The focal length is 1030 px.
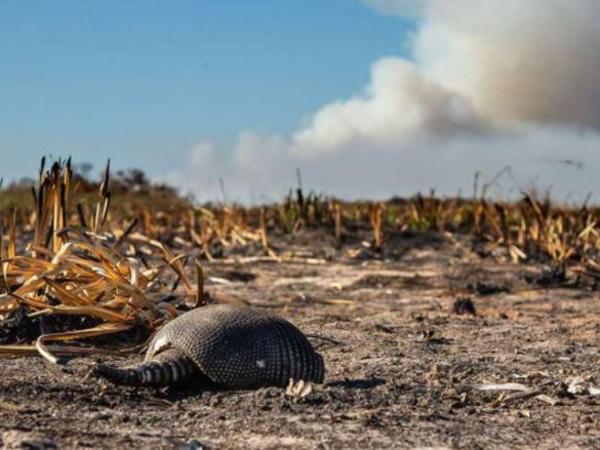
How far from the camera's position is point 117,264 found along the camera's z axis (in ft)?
15.8

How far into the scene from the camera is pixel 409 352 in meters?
4.82

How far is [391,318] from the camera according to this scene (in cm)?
643

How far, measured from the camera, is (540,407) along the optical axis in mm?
3842

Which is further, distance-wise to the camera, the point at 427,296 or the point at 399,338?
the point at 427,296

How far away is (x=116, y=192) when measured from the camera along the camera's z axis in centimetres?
2116

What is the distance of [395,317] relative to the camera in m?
6.48

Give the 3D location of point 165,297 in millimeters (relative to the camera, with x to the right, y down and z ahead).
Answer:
(-660, 358, 5034)

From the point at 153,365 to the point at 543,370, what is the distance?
1.86 meters

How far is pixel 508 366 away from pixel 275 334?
4.20ft

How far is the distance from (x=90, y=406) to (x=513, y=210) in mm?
10620

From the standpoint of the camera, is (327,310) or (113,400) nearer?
(113,400)

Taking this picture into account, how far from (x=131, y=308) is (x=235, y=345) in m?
1.06

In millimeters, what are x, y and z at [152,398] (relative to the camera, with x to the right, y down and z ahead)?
(-530, 622, 3677)

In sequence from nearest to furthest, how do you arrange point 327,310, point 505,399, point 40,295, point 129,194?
1. point 505,399
2. point 40,295
3. point 327,310
4. point 129,194

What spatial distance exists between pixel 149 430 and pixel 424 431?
0.88 m

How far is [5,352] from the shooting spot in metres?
4.28

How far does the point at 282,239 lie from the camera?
1111cm

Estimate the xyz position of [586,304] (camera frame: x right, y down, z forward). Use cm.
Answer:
(202, 57, 730)

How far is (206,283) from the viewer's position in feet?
27.6

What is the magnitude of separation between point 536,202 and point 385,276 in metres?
1.78

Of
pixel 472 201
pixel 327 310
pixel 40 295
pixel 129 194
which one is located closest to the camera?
pixel 40 295

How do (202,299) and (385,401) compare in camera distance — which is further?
(202,299)
